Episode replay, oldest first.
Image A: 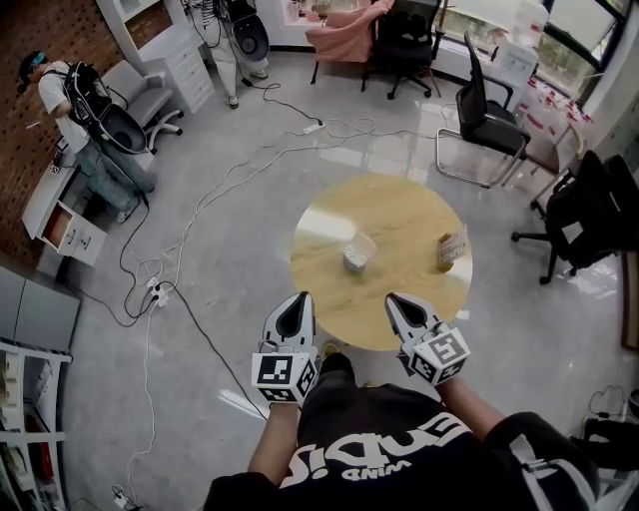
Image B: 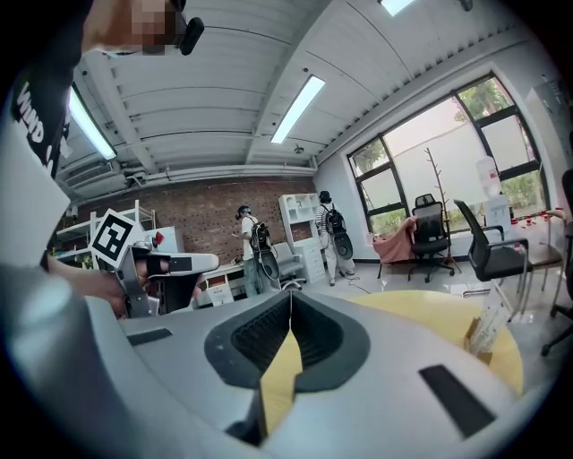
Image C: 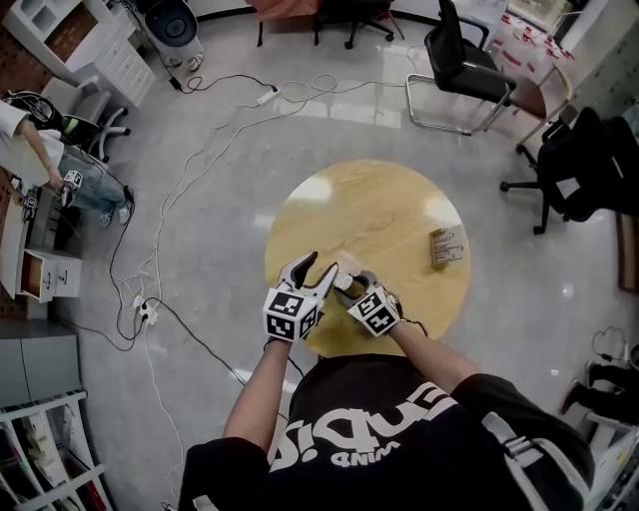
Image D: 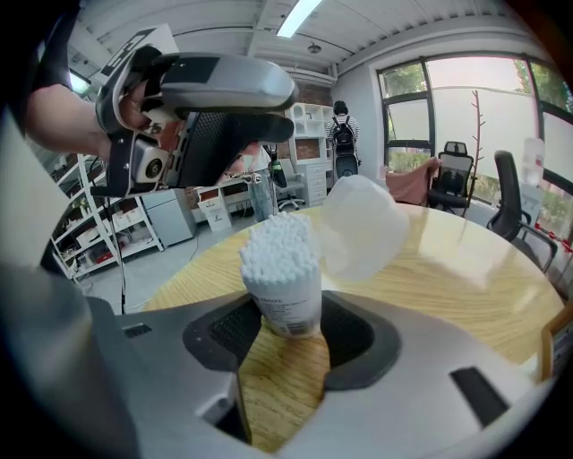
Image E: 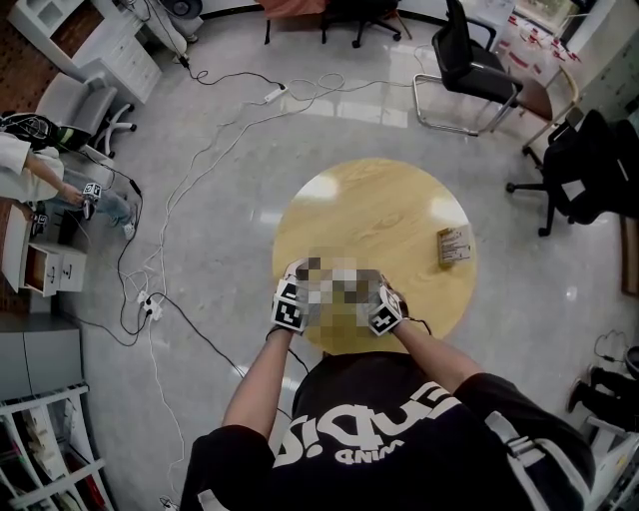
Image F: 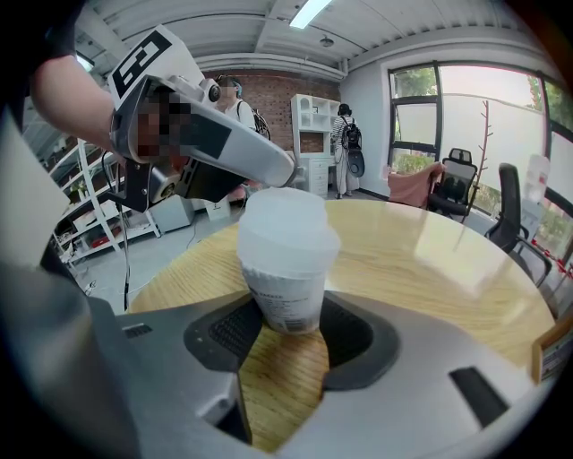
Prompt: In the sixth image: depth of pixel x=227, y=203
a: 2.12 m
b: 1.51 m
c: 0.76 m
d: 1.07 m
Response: a

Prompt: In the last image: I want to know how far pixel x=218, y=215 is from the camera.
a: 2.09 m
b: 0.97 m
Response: a

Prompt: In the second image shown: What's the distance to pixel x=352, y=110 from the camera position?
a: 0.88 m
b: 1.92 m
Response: b

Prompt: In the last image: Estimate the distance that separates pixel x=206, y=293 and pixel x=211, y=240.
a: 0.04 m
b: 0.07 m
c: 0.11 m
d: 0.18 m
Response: c

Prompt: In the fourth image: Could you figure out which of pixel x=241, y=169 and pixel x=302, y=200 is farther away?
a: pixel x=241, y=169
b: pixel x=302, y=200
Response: b

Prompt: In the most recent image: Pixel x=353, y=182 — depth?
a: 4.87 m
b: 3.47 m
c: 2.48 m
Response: c

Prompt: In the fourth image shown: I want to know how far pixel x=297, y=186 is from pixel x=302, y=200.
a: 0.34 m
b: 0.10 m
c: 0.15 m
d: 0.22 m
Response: a

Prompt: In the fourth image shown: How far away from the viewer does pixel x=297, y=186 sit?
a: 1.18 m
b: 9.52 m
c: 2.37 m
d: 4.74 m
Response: c

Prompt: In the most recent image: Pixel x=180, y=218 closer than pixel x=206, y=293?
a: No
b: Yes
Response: a

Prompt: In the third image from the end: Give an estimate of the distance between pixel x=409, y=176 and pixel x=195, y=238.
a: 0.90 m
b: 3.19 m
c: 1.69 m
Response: b

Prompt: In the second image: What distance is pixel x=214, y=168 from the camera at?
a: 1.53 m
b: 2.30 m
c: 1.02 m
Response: b

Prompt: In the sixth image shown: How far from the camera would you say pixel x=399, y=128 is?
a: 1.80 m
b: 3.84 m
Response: a

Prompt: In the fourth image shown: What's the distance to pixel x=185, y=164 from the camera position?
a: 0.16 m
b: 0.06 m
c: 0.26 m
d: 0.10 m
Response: d

